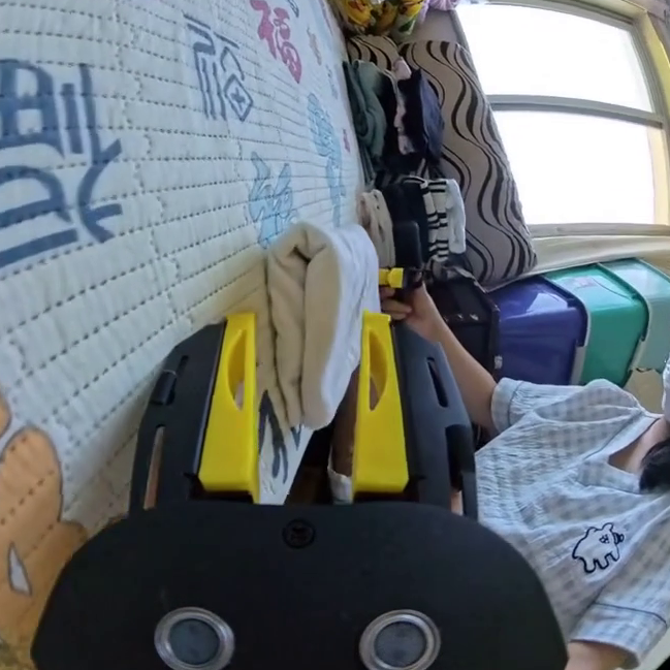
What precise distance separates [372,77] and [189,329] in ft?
3.317

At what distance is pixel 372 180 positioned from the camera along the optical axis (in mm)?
847

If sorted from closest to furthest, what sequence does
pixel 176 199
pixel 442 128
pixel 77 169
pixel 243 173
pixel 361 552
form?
pixel 361 552
pixel 77 169
pixel 176 199
pixel 243 173
pixel 442 128

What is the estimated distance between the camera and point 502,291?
1.232 m

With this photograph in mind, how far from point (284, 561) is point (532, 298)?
4.526ft

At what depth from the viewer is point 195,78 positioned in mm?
117

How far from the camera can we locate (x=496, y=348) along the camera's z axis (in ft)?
3.200

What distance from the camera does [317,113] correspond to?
0.343m

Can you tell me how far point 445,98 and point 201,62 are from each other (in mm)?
1310

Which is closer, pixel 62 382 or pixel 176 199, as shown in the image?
pixel 62 382

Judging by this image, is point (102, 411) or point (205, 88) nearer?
point (102, 411)

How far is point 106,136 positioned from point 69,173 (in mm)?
26

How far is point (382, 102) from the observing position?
0.752m

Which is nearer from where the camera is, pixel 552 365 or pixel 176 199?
pixel 176 199

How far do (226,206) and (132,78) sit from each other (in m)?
0.095

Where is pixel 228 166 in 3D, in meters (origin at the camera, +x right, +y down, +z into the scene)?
(-0.068, -0.109, 0.160)

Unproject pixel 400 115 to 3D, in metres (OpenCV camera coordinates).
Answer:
(0.226, -0.688, 0.747)

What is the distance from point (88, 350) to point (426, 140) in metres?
0.998

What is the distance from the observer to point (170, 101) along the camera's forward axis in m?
0.104

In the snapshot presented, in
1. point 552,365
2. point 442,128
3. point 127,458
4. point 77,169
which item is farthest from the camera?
point 552,365

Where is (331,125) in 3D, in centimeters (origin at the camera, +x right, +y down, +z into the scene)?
(0.2, -36.2, 42.2)

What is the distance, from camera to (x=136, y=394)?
0.104m

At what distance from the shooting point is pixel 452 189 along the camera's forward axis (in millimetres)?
627
